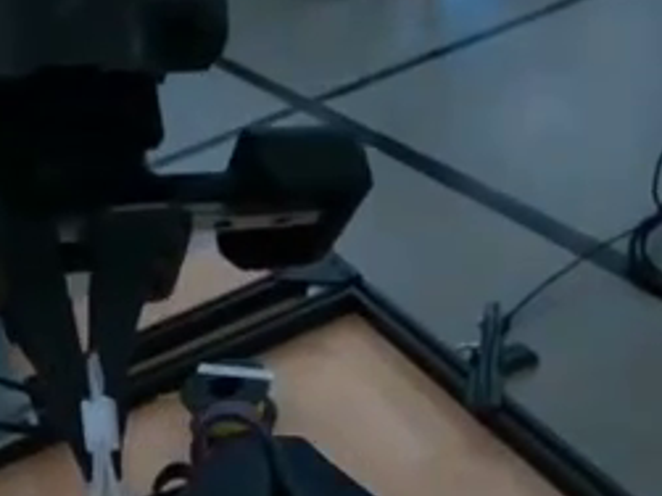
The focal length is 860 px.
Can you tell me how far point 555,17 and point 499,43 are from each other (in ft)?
0.871

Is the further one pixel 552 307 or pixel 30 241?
pixel 552 307

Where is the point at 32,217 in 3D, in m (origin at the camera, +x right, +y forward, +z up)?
(-0.087, 0.240, 0.009)

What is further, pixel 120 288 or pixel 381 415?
pixel 381 415

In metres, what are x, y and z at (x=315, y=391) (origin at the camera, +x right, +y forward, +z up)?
(-0.014, 0.666, -0.112)

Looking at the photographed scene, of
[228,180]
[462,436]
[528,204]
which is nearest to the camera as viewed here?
[228,180]

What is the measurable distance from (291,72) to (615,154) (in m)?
1.358

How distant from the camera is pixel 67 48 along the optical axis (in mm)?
213

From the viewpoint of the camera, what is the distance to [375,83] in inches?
122.71

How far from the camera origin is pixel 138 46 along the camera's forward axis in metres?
0.221

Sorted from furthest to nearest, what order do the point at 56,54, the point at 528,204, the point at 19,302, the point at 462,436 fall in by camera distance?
the point at 528,204 → the point at 462,436 → the point at 19,302 → the point at 56,54

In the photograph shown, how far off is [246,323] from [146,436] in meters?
0.142

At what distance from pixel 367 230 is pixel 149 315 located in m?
1.528

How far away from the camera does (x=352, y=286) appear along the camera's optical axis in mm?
754

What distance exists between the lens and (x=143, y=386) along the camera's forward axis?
0.682 metres

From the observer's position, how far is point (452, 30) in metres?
3.418

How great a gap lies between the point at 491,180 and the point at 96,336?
2.233 metres

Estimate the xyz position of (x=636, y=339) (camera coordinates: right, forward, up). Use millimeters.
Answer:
(585, 1792, -184)

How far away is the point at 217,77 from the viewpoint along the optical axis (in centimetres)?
344.9

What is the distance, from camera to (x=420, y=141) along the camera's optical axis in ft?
8.821

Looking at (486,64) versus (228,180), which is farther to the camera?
(486,64)

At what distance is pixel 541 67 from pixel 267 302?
243.1 centimetres

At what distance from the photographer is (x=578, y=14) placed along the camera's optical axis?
10.912 feet
